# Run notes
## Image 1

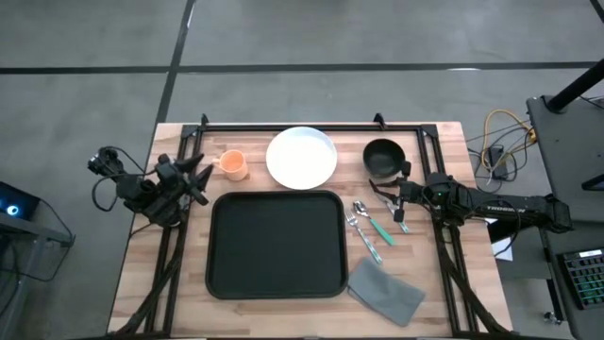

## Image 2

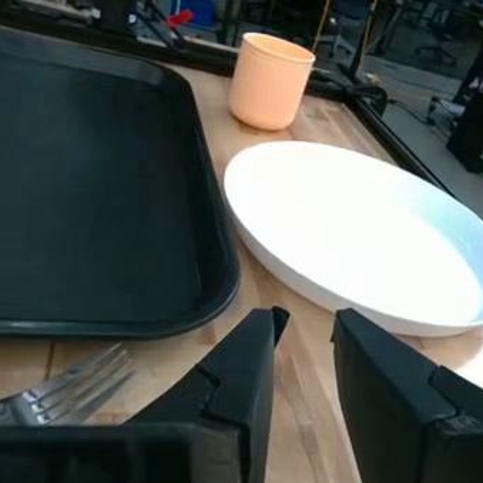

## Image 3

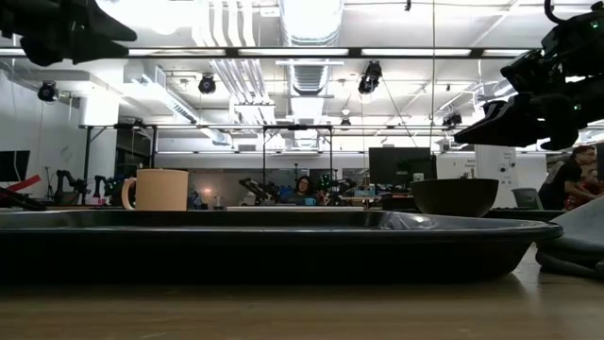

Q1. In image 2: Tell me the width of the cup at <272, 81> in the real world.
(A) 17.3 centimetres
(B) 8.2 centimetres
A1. (B)

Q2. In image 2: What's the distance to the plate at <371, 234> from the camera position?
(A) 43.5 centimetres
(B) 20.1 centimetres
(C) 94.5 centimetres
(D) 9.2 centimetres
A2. (A)

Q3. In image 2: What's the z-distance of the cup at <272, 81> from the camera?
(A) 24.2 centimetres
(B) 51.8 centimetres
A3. (B)

